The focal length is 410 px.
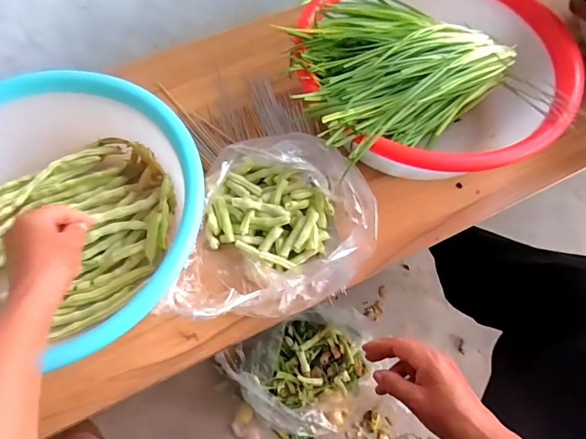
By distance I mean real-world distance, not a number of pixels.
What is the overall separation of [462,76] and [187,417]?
2.282 ft

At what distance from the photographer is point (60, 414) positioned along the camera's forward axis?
444 millimetres

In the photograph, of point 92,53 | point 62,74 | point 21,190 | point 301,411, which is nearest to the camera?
point 62,74

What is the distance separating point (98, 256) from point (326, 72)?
38.1 cm

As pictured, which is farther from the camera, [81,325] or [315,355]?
[315,355]

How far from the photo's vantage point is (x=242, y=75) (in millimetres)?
674

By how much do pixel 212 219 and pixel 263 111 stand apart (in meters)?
0.206

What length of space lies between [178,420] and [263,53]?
0.659 meters

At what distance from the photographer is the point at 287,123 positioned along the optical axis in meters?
0.636

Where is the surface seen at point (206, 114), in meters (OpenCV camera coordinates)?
(-0.137, -0.164, 0.639)

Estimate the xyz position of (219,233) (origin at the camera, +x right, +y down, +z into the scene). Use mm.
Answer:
(-99, 19, 539)

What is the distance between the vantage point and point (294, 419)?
656 mm

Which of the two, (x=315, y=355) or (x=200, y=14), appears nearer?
(x=315, y=355)

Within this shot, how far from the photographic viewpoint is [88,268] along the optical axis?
511mm

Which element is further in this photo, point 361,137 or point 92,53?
point 92,53

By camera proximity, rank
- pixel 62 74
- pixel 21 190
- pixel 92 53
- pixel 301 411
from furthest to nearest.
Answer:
1. pixel 92 53
2. pixel 301 411
3. pixel 21 190
4. pixel 62 74

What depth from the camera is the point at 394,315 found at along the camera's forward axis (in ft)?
2.680

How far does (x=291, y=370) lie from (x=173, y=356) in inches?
10.63

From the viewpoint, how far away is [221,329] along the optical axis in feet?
1.645

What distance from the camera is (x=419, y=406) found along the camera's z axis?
0.392 m

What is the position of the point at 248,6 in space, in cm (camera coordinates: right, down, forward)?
(-10.5, -48.4, 94.0)

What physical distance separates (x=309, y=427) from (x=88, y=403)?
0.365m

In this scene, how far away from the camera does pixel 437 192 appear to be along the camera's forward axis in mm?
614
